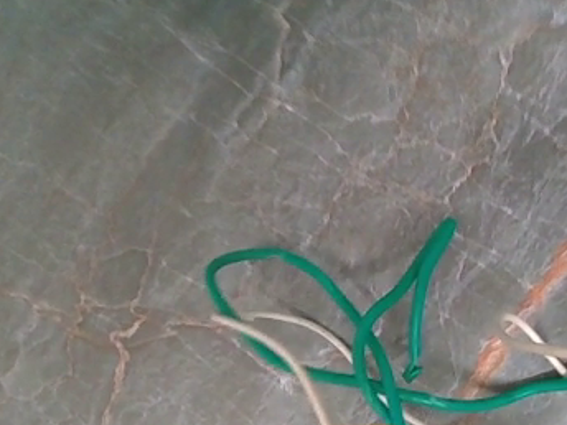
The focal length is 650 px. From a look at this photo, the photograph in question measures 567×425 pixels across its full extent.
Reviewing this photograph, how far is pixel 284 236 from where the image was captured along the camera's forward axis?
177 millimetres

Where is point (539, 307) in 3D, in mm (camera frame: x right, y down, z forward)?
(64, 24, 155)

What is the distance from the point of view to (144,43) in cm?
18.7

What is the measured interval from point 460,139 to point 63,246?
0.399 feet

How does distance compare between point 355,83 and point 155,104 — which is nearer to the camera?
point 355,83

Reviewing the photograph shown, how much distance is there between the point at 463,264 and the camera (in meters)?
0.161

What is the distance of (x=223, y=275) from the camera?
18.5 cm

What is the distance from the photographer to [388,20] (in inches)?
6.38

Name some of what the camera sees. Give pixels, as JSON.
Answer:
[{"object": "green cable", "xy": [429, 266]}]

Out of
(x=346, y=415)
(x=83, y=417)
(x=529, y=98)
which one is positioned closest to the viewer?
(x=529, y=98)

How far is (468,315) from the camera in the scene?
6.35 inches

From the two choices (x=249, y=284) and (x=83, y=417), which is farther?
(x=83, y=417)

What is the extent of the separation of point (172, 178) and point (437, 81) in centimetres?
7.8

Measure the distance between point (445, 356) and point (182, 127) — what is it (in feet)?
0.312

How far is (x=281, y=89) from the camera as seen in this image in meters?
0.174

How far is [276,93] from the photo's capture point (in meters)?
0.174

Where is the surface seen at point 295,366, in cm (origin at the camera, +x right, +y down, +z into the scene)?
(0.4, 4.3, 17.9)

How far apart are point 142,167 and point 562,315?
121 millimetres
